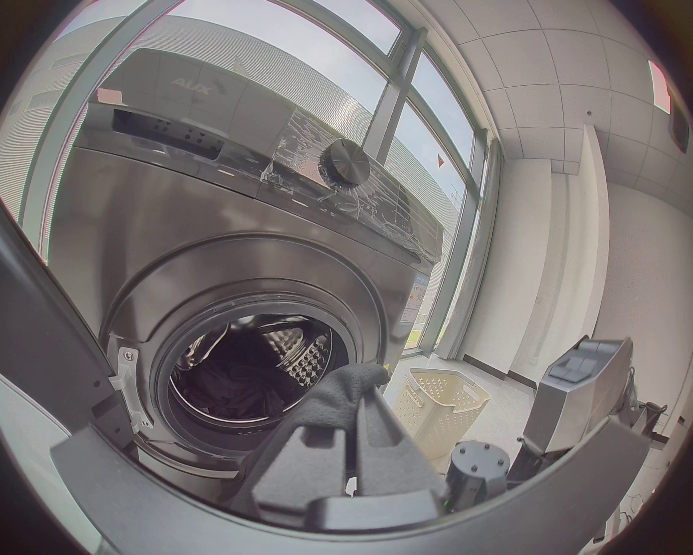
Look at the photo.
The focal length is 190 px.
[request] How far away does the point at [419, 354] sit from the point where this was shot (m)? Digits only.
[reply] 1.852
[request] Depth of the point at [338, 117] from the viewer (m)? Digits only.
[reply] 0.801
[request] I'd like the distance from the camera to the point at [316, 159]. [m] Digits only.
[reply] 0.177
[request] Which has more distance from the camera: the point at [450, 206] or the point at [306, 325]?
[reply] point at [450, 206]
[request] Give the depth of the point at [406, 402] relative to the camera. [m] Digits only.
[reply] 0.626
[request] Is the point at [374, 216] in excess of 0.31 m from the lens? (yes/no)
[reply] no
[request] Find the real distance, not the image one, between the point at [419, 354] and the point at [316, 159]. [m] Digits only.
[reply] 2.098
